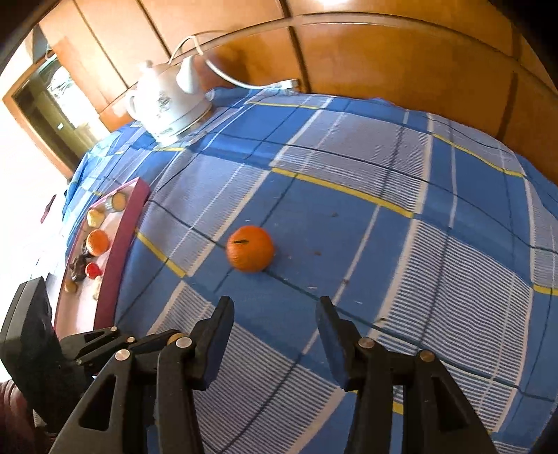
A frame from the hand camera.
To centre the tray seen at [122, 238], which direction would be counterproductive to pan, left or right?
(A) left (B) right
(B)

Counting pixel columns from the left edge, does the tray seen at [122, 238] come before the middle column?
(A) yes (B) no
(A)

